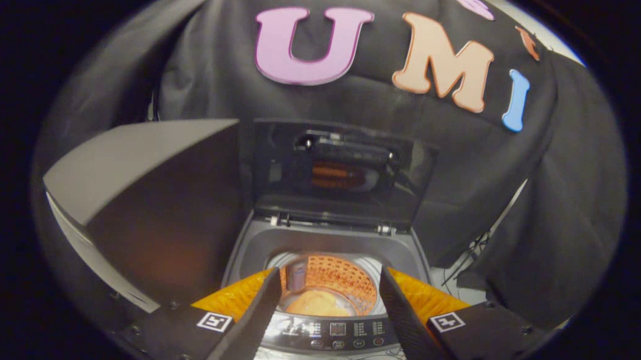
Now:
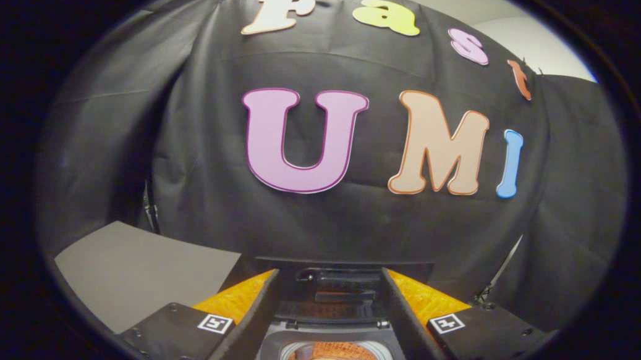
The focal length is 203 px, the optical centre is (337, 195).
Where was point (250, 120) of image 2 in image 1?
[261, 30]
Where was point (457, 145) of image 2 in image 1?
[461, 62]
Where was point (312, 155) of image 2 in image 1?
[318, 53]
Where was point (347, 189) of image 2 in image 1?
[352, 83]
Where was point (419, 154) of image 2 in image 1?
[423, 60]
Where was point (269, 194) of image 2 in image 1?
[274, 88]
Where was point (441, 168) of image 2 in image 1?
[445, 78]
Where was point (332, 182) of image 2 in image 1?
[337, 73]
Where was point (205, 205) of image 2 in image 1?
[210, 107]
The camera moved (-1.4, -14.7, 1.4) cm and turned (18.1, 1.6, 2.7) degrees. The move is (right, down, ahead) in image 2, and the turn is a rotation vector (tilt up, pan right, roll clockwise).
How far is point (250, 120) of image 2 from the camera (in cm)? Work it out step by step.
In image 1: (261, 30)
Lens distortion: too large to triangulate
Estimated depth ≈ 40.9 cm
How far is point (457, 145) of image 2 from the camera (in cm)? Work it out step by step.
In image 1: (461, 62)
Lens distortion: too large to triangulate
Estimated depth ≈ 47.6 cm
